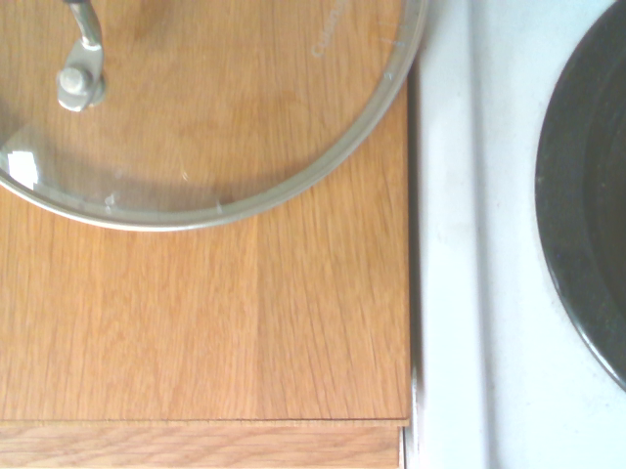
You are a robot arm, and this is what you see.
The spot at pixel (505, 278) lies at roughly 0.208 m from the camera.
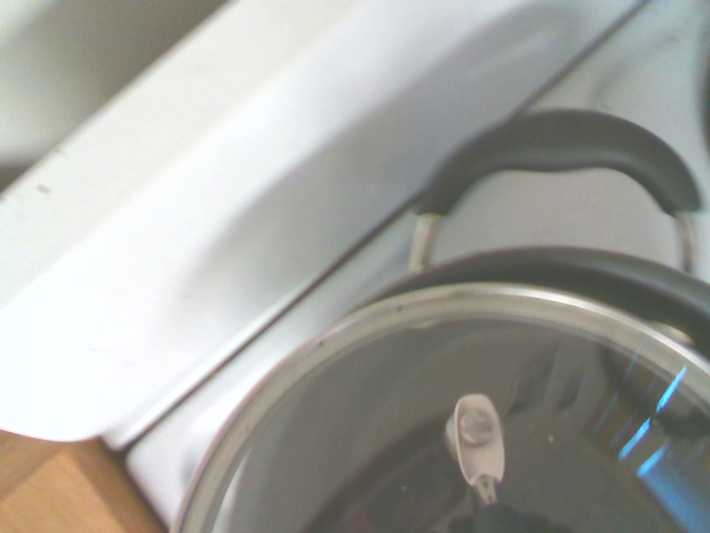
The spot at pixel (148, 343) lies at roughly 0.239 m from the camera.
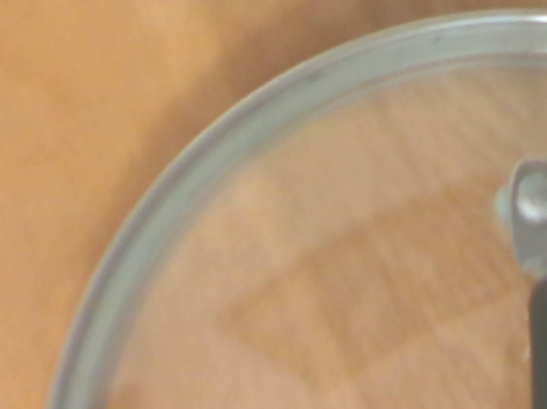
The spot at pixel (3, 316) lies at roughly 0.236 m from the camera.
